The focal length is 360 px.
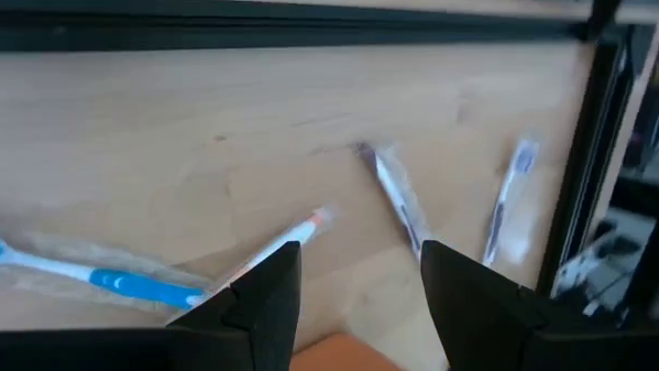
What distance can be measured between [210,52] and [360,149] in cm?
11.0

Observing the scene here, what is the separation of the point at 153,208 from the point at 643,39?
0.504 meters

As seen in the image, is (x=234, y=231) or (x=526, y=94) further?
(x=526, y=94)

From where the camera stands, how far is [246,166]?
0.645 feet

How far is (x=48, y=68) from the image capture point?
0.451ft

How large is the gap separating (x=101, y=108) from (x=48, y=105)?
0.018 m

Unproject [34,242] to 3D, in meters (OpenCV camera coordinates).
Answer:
(-0.129, 0.025, 0.152)

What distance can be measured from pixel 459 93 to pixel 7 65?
26.4 centimetres

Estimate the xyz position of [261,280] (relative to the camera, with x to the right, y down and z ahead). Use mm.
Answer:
(-15, 21, 78)

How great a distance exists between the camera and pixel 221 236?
20.1 cm

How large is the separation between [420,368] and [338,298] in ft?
0.588

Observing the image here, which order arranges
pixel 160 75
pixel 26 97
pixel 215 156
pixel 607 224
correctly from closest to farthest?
pixel 26 97, pixel 160 75, pixel 215 156, pixel 607 224

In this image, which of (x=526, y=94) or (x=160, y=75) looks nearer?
(x=160, y=75)

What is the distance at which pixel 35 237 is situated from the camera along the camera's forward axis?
0.151 meters

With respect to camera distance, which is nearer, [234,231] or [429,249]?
[429,249]

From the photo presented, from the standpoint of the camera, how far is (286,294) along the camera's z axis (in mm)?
82

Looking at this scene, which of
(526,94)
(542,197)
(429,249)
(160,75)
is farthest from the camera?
(542,197)

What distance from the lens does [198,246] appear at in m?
0.195

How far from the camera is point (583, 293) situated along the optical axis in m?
0.524

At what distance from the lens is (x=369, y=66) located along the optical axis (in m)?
0.221

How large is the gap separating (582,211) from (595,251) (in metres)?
0.106

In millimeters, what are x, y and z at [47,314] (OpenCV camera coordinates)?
(-132, 60, 163)

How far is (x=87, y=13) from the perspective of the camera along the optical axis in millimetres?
129
